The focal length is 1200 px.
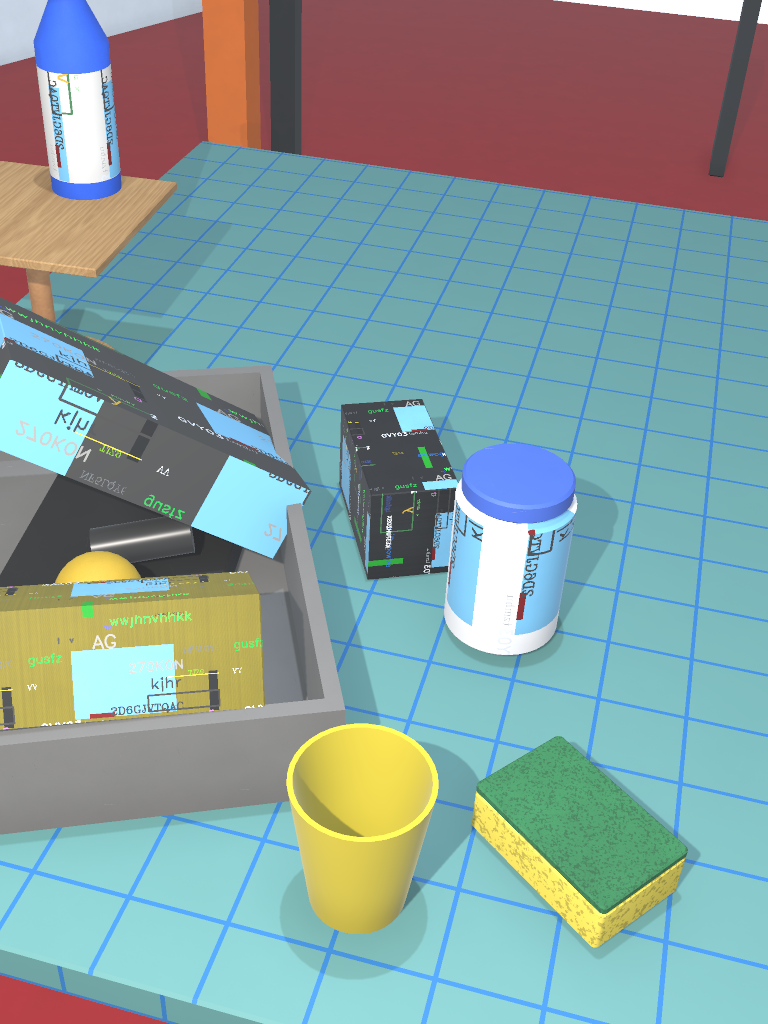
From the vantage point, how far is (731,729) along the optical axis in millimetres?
802

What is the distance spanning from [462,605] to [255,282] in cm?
59.4

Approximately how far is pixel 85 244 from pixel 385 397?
11.95 inches

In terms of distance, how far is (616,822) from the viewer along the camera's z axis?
68.8 centimetres

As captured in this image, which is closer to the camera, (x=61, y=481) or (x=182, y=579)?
(x=182, y=579)

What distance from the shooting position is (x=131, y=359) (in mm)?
934

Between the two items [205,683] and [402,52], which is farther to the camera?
[402,52]

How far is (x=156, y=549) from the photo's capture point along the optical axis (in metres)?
0.85

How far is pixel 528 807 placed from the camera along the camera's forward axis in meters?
0.69

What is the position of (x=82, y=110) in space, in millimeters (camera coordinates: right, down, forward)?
(-252, -335, 1006)

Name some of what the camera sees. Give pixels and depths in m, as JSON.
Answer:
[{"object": "box", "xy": [396, 488], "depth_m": 0.869}, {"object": "cup", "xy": [360, 802], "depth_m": 0.687}]

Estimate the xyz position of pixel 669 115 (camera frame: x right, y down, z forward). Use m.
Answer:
(0.867, -1.205, 3.659)

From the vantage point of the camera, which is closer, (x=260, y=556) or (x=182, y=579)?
(x=182, y=579)

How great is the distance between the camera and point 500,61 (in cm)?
402.9

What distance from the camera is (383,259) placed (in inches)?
53.57

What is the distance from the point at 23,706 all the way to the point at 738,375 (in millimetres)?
790

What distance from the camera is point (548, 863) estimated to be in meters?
0.67

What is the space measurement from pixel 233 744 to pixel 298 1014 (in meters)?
0.15
